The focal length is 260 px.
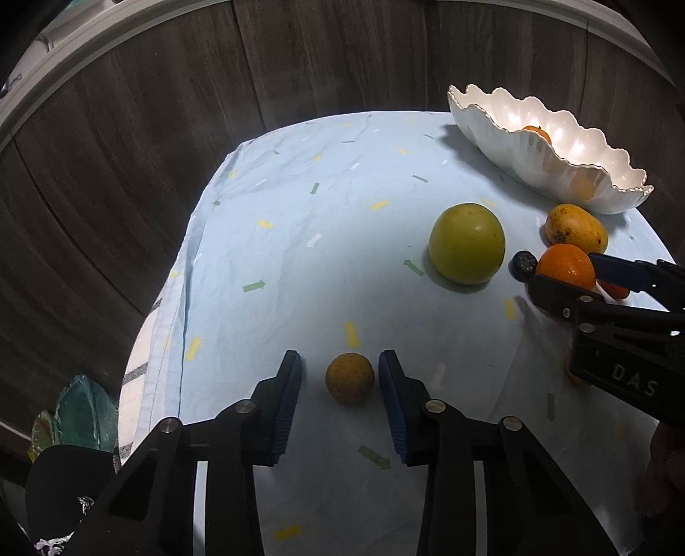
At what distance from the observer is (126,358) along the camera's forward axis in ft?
1.562

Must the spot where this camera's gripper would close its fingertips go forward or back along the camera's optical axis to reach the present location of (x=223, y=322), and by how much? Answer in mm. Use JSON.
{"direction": "forward", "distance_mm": 19}

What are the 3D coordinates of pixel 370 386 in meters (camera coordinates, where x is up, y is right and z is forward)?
(-0.043, 0.014, 0.112)

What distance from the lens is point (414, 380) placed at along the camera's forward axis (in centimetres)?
9.3

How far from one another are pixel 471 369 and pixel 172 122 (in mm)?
470

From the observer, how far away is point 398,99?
48.9 cm

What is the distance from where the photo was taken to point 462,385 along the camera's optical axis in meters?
0.114

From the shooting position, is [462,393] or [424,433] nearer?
[424,433]

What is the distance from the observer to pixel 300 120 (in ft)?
1.355

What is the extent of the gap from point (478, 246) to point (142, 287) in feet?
1.815

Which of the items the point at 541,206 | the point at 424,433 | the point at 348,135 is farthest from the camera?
the point at 348,135

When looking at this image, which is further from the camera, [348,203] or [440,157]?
[440,157]

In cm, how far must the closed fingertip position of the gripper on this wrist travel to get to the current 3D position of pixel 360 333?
1.8

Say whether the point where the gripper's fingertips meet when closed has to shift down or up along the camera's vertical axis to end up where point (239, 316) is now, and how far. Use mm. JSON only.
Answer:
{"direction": "up", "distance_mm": 19}

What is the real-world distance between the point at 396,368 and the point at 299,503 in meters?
0.077

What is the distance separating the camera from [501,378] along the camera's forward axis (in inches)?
4.41

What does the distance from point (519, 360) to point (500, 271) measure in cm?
6.3

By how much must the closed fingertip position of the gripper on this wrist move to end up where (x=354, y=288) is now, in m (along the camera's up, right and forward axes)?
(0.036, 0.009, 0.025)

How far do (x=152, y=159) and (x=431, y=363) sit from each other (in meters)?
0.455

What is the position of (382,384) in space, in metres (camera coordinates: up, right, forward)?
(-0.043, 0.019, 0.113)

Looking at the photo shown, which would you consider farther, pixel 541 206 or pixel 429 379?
pixel 541 206

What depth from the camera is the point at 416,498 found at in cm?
8.5

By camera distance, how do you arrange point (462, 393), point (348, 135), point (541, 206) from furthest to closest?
1. point (348, 135)
2. point (541, 206)
3. point (462, 393)

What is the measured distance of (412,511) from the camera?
8.1cm

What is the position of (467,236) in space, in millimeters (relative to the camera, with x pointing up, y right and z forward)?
(29, 67, 125)

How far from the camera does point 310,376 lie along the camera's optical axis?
12.6 cm

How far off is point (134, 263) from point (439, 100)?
78.1 centimetres
